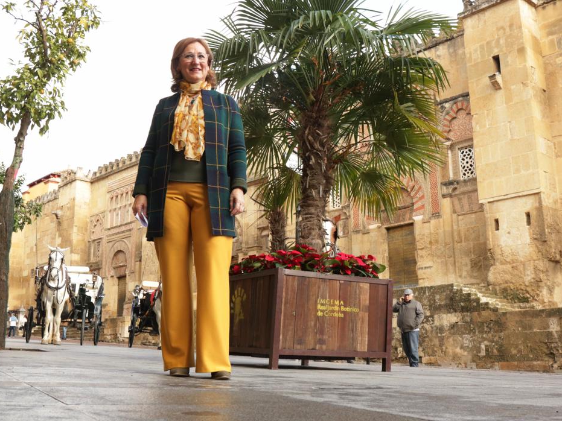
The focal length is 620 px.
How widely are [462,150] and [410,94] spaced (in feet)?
30.1

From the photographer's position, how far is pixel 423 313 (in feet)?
37.8

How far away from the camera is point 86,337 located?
23.6 m

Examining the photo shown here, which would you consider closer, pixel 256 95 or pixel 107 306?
pixel 256 95

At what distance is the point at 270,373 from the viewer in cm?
413

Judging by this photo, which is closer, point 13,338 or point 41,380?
point 41,380

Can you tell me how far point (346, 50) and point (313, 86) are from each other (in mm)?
568

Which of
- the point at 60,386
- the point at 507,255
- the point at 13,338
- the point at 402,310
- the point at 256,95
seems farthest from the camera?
the point at 13,338

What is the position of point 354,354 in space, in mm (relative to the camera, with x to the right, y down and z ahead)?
(669, 1313, 5601)

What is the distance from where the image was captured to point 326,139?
24.1ft

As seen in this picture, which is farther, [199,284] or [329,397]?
[199,284]

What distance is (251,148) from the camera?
27.0 feet

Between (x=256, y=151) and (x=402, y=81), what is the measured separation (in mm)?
2132

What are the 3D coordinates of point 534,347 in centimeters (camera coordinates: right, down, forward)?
(452, 245, 1089)

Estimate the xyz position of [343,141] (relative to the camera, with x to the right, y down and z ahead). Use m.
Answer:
(0.89, -0.98, 8.77)

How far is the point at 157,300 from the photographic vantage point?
44.5 feet

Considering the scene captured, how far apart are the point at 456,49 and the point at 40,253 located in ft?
86.3

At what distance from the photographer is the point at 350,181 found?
9.06 metres

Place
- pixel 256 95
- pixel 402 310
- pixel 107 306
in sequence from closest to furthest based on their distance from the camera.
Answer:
pixel 256 95, pixel 402 310, pixel 107 306

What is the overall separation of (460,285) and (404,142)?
569 cm

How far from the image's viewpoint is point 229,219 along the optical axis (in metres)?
3.18

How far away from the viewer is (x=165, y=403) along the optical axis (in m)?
1.68

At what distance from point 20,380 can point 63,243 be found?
31939 mm
